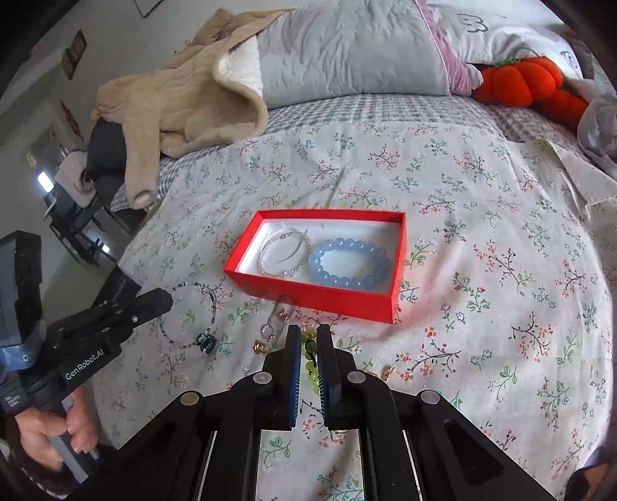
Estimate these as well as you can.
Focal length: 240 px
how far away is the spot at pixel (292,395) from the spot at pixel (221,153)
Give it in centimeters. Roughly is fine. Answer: 60
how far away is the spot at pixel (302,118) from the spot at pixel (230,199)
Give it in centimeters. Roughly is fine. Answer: 28
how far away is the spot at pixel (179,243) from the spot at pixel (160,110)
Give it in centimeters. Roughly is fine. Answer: 77
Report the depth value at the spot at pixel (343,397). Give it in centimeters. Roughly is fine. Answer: 7
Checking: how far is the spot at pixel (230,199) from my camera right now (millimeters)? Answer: 443
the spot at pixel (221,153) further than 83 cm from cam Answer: Nope
